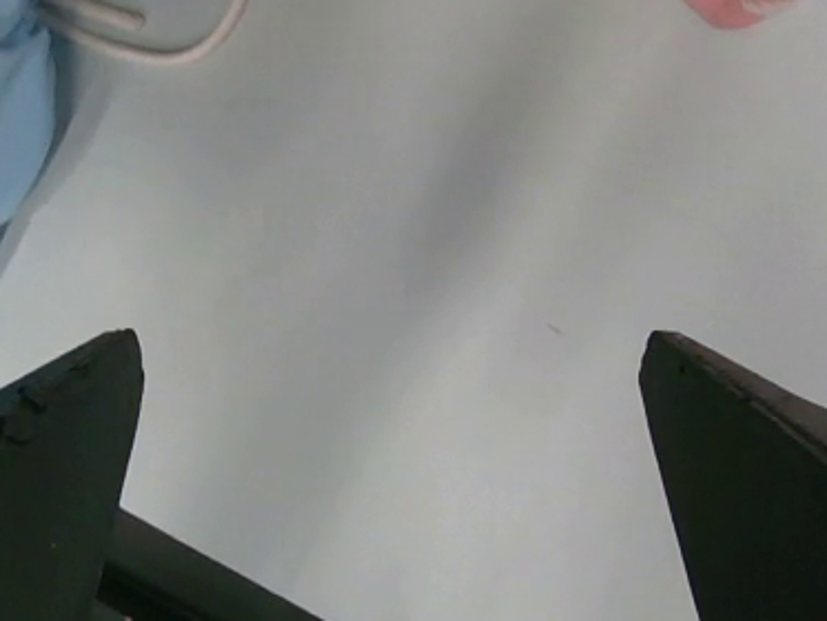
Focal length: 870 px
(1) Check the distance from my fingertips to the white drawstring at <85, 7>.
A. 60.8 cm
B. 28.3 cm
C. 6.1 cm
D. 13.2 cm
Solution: B. 28.3 cm
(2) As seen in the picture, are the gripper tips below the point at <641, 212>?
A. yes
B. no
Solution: A. yes
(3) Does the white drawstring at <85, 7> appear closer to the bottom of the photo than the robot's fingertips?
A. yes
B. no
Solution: B. no
